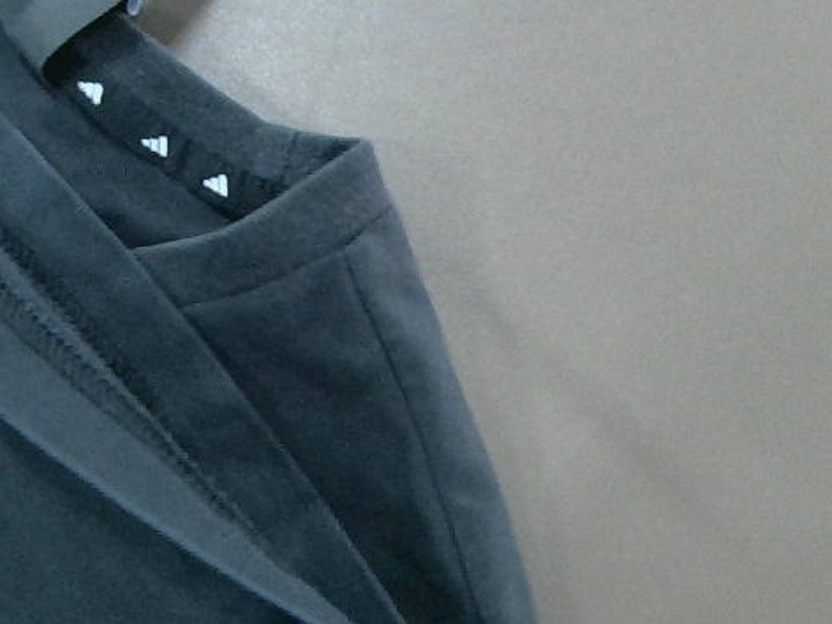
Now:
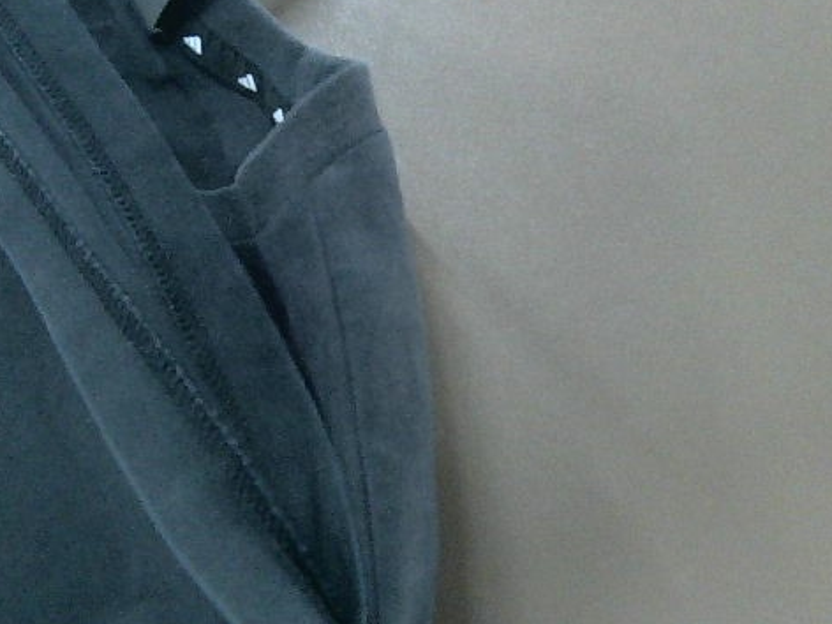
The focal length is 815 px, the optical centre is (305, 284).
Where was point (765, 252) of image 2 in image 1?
[749, 343]
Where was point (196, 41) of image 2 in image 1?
[96, 88]
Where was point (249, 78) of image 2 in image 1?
[162, 139]
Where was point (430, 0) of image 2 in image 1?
[365, 52]
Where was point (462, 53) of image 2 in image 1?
[401, 112]
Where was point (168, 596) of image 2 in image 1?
out of view
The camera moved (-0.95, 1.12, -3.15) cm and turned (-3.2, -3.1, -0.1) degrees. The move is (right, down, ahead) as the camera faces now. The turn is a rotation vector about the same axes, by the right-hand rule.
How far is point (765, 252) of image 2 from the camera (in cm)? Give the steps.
In image 1: (749, 343)
Lens distortion: small
Corrected for the turn = (749, 343) rotated by (3.2, 3.1, 0.1) degrees = (807, 299)
Disparity in y = 299 - 252 = 47 px
Pixels from centre = 299 - 284 = 15 px
Depth = (focal length · move down - pixels from centre · move ahead) / disparity = (815 · 1.12 - 15 · (-3.15)) / 47 = (912.8 - (-47.25)) / 47 = 960.05 / 47 = 20.4 cm
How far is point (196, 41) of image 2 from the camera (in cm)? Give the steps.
In image 1: (96, 88)
Lens distortion: small
Corrected for the turn = (96, 88) rotated by (3.2, 3.1, 0.1) degrees = (140, 42)
Disparity in x = 140 - 196 = -56 px
Pixels from centre = 140 - 305 = -165 px
Depth = (focal length · move right - pixels from centre · move ahead) / disparity = (815 · (-0.95) - (-165) · (-3.15)) / (-56) = (-774.25 - 519.75) / (-56) = -1294 / (-56) = 23.1 cm
